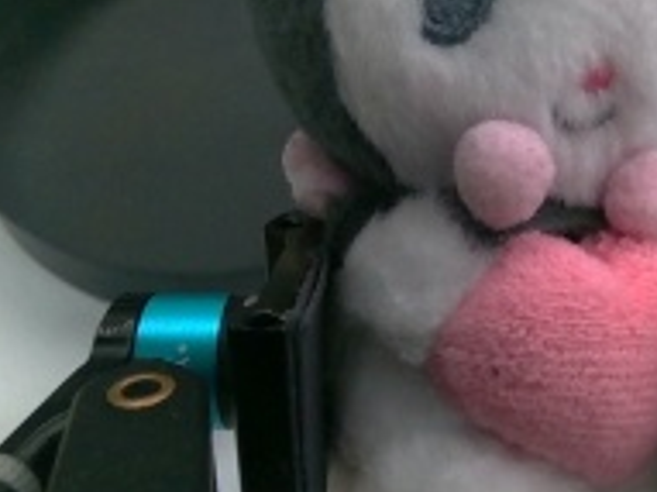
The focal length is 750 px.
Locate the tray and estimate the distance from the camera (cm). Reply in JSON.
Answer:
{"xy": [84, 87], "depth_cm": 23.9}

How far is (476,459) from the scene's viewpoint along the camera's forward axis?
6.4 centimetres

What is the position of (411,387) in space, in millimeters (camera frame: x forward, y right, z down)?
(68, 8, 13)

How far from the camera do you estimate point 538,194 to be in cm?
6.0

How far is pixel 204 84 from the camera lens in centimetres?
24.3

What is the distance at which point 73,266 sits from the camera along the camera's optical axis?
0.191m

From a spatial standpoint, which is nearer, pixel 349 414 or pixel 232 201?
pixel 349 414

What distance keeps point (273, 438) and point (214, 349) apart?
0.038 feet

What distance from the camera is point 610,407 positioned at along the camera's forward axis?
6.0 cm

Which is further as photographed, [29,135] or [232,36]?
[232,36]

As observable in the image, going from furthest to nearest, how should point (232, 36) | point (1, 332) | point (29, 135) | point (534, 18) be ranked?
1. point (232, 36)
2. point (29, 135)
3. point (1, 332)
4. point (534, 18)

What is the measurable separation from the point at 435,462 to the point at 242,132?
0.597 ft

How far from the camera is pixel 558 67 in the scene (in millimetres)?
58

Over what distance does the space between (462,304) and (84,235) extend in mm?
172

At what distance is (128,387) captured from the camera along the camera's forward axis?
6.7cm

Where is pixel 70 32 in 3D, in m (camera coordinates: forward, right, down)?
(0.249, -0.082, -0.069)

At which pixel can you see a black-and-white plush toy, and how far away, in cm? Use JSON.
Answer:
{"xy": [548, 159], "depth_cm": 6.0}

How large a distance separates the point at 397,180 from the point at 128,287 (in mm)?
137

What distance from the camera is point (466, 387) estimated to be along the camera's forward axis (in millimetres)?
63
